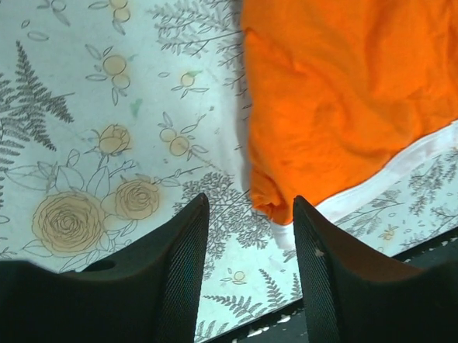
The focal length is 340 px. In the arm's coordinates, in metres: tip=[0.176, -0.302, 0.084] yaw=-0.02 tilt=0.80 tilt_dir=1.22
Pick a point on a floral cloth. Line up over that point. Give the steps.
Floral cloth: at (87, 94)
Where the gripper would land: (216, 173)
Offset right in the image ≈ -0.076 m
Offset up in the image ≈ 0.050 m
Image right, in the arm's axes = (cos(yaw), sin(yaw)) = (cos(-0.02), sin(-0.02)) = (1.000, -0.020)
Image up, in the arm's axes = (-sin(yaw), cos(yaw)) = (0.020, 1.000)
Move = offset right × image right + offset up × image up = -0.076 × (1.000, -0.020) + 0.050 × (0.020, 1.000) = (-0.075, 0.052) m
New position = tip + move = (0.176, -0.302) + (-0.075, 0.052) = (0.101, -0.250) m
Distance to move = √((-0.075)² + 0.052²) = 0.091 m
Lined up to begin with (within 0.02 m)? 0.091 ≥ 0.02, so no
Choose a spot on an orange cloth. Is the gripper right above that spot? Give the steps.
Orange cloth: at (363, 38)
Where the gripper would land: (216, 173)
Offset right in the image ≈ 0.097 m
Offset up in the image ≈ 0.091 m
Image right, in the arm's axes = (cos(yaw), sin(yaw)) = (cos(-0.02), sin(-0.02)) = (1.000, -0.020)
Image up, in the arm's axes = (-sin(yaw), cos(yaw)) = (0.020, 1.000)
Move = offset right × image right + offset up × image up = 0.097 × (1.000, -0.020) + 0.091 × (0.020, 1.000) = (0.099, 0.089) m
New position = tip + move = (0.176, -0.302) + (0.099, 0.089) = (0.275, -0.213) m
Distance to move = √(0.099² + 0.089²) = 0.133 m
Lined up (within 0.02 m)? 0.133 ≥ 0.02, so no
